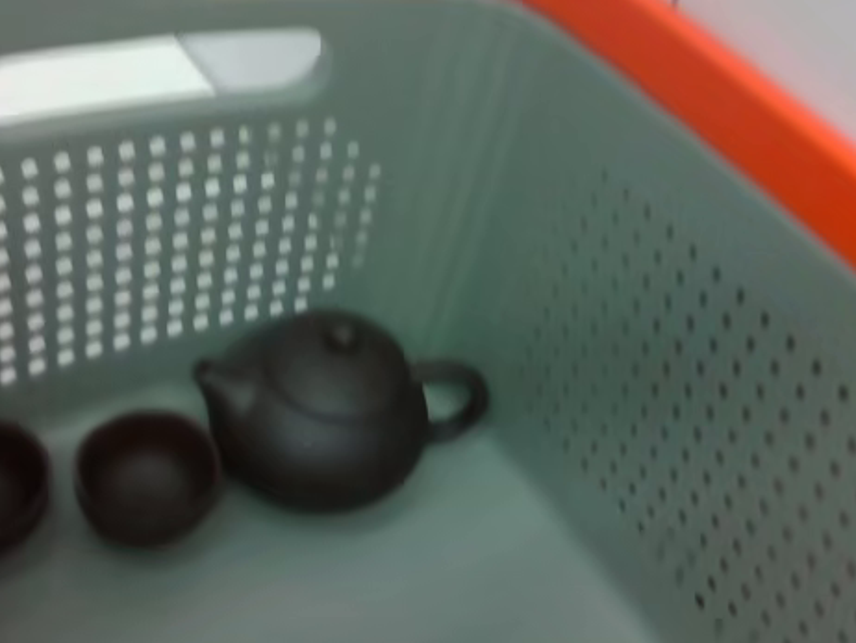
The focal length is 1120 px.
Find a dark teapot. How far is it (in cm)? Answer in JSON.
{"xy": [315, 401], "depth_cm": 38.1}
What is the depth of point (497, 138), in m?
0.392
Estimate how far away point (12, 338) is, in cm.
37.0
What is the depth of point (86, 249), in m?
0.366
